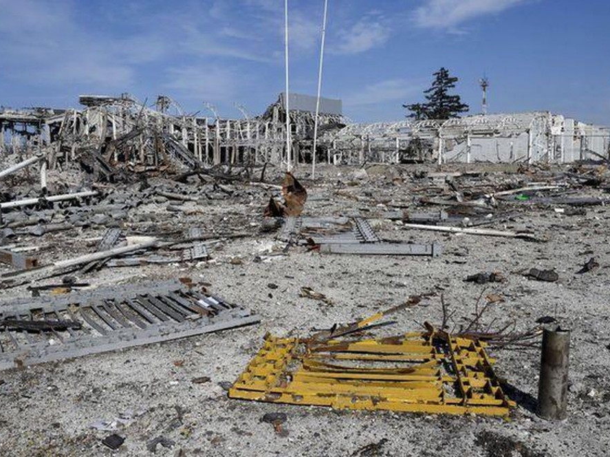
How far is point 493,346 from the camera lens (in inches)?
183

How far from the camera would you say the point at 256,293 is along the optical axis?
21.1 feet

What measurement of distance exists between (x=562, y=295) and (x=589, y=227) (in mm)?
5451

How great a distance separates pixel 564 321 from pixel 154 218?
365 inches

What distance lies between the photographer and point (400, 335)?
4979 millimetres

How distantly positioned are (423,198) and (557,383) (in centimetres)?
1215

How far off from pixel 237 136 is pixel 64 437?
115 feet

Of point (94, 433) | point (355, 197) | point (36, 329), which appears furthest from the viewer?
point (355, 197)

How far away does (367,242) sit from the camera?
29.5ft

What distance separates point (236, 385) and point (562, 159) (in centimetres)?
4414

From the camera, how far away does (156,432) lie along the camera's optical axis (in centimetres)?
334

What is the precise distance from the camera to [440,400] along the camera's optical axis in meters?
3.59

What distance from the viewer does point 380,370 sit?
4.10 meters

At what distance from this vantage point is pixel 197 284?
670 cm

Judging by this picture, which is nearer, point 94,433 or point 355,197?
point 94,433

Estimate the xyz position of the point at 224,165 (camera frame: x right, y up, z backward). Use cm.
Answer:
(-368, 289, -2445)

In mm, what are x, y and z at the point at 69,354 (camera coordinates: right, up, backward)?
(-1955, -1046, -4412)

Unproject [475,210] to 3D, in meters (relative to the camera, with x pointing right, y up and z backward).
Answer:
(4.03, 0.42, -12.81)

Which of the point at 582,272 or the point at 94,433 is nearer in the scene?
the point at 94,433

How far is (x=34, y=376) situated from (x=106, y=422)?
1.05 m

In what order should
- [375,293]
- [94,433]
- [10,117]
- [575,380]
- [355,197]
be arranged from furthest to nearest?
[10,117] → [355,197] → [375,293] → [575,380] → [94,433]

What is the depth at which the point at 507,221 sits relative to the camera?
11.6 m

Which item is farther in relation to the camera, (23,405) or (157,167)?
(157,167)
